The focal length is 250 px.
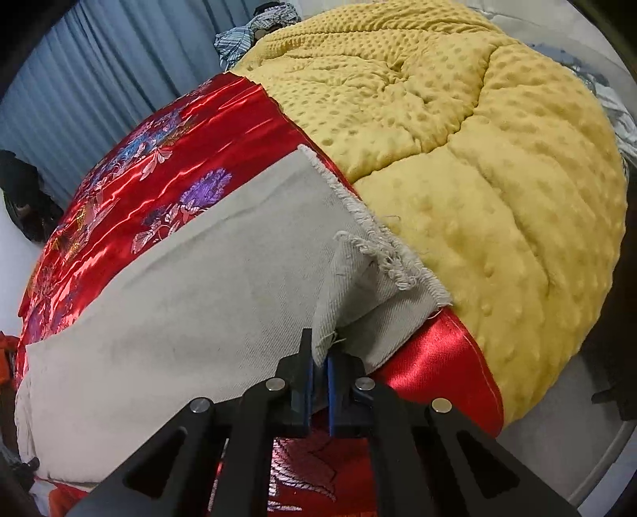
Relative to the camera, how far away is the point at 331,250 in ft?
0.411

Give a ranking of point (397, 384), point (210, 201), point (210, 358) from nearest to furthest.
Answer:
point (397, 384)
point (210, 358)
point (210, 201)

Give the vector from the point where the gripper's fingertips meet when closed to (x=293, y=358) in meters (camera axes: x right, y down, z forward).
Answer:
(-0.010, -0.001, -0.032)

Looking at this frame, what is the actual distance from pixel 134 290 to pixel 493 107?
0.338 meters

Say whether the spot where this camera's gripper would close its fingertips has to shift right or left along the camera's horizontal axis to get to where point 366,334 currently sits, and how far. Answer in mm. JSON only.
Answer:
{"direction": "right", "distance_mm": 22}

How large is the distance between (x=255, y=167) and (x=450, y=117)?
193 mm

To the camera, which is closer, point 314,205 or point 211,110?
point 314,205

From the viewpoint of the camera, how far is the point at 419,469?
0.040m

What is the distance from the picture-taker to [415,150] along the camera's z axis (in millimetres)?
167

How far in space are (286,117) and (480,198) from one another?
0.243 metres

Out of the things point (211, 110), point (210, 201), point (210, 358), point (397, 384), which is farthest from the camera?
point (211, 110)

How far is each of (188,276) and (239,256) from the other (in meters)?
0.041

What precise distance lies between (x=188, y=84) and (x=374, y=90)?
7.124 ft

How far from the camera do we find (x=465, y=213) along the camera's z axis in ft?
0.384

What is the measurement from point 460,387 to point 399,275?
0.062 meters

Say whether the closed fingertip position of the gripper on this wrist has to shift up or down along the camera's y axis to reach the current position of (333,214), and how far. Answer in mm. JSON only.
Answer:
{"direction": "up", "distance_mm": 67}

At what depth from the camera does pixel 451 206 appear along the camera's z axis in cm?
12.3

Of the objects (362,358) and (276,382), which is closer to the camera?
(276,382)

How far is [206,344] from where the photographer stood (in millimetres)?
125

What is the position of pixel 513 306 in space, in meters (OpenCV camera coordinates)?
(0.098, 0.018, 0.091)

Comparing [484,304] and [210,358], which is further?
[210,358]

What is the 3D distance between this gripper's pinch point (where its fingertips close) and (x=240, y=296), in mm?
49

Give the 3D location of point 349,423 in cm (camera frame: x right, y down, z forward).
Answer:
(1.0, 4.6, 6.4)

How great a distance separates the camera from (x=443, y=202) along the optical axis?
0.416ft

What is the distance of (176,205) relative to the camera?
0.246 metres

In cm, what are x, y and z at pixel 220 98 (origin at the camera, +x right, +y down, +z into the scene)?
(-24.7, -45.0, 48.4)

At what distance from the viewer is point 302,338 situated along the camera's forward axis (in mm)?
108
